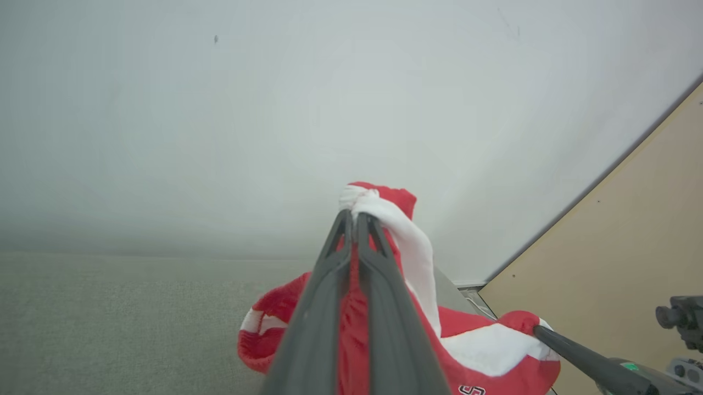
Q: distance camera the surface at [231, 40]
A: 31 cm
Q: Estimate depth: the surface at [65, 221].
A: 35 cm
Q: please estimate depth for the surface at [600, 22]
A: 49 cm
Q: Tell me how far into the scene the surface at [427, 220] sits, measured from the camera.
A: 69 cm
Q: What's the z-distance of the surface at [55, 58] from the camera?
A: 25 cm
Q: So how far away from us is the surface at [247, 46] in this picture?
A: 32 cm
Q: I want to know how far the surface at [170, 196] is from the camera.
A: 39 cm
